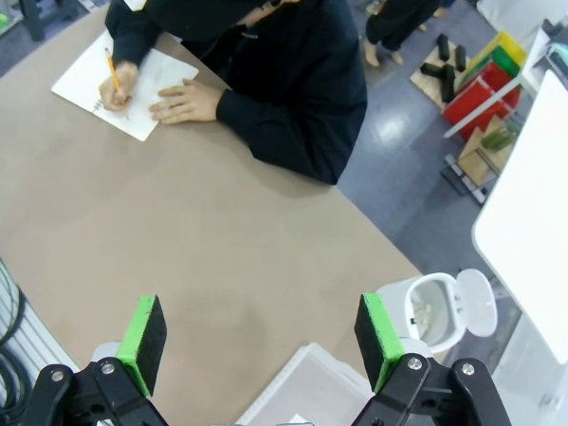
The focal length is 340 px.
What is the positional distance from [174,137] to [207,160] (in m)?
0.086

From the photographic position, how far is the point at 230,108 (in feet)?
2.088

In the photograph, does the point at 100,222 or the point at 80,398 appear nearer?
the point at 80,398

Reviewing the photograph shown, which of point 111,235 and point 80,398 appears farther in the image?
point 111,235

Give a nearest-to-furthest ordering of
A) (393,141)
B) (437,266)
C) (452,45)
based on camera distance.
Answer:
(437,266) → (393,141) → (452,45)

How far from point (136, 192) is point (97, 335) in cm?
27.1

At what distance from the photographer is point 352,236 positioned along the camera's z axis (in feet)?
2.235

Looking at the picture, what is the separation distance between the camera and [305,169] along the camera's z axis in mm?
655

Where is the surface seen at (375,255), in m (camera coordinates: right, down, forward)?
(0.184, 0.086, 0.680)

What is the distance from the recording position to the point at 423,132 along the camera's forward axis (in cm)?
200.1

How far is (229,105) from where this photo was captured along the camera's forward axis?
2.086 ft

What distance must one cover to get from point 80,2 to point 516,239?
2537 mm

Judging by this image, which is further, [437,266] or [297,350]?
[437,266]

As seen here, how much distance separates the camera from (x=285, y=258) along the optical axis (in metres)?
0.637

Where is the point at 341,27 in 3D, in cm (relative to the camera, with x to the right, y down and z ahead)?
(10.2, -33.4, 55.3)

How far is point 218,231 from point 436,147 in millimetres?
1797

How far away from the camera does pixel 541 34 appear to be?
5.176ft

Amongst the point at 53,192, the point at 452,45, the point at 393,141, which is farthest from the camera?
the point at 452,45

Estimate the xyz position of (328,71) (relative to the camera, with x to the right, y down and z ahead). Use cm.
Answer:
(7.8, -25.2, 57.9)

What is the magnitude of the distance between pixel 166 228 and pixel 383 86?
185.1 cm

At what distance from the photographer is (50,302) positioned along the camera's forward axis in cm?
51.1

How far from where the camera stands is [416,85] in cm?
210.7

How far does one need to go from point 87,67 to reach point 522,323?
7.732ft
